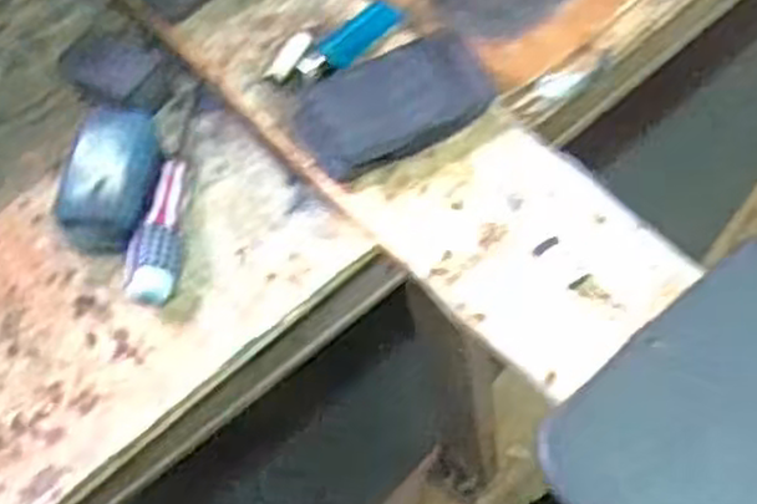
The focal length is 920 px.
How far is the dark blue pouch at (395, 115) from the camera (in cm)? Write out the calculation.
Endpoints: (302, 143), (484, 67)
Physical size ≈ 12.6 cm
Apparent size = √((484 − 302)² + (143 − 67)²) = 197 px
Depth = focal length × physical size ÷ apparent size = 920 × 12.6 ÷ 197 = 58.8 cm
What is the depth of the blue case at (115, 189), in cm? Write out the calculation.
Endpoints: (132, 110), (87, 254)
Physical size ≈ 9.8 cm
Apparent size = √((132 − 87)² + (254 − 110)²) = 151 px
Depth = focal length × physical size ÷ apparent size = 920 × 9.8 ÷ 151 = 59.7 cm
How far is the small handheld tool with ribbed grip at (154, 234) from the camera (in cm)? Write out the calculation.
Endpoints: (170, 157), (149, 306)
Physical size ≈ 9.5 cm
Apparent size = √((170 − 149)² + (306 − 157)²) = 150 px
Depth = focal length × physical size ÷ apparent size = 920 × 9.5 ÷ 150 = 58.3 cm
